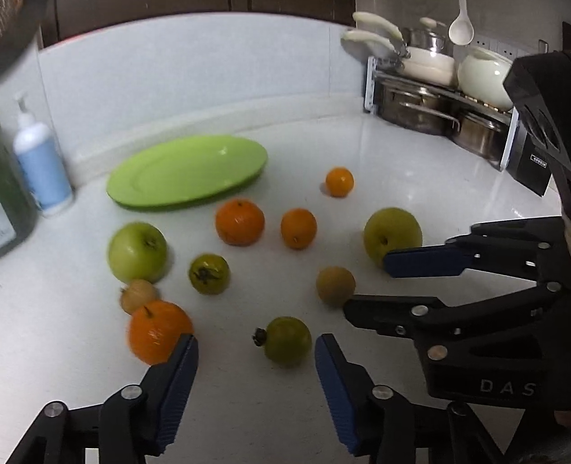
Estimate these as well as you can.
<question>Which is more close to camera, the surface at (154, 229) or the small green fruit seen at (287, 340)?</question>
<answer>small green fruit seen at (287, 340)</answer>
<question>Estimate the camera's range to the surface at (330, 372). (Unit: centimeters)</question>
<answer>9</answer>
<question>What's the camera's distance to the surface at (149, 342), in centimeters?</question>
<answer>13</answer>
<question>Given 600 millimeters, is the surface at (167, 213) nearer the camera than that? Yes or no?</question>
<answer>yes</answer>
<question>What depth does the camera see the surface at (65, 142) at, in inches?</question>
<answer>13</answer>
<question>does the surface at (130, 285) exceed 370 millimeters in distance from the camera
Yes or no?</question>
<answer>no</answer>
